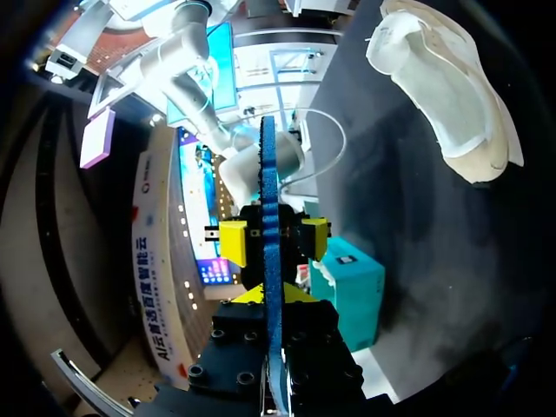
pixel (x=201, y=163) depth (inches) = 230.8
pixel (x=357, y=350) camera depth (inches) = 16.2
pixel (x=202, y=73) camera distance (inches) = 47.2
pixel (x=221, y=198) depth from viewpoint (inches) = 239.5
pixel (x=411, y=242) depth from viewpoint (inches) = 11.2
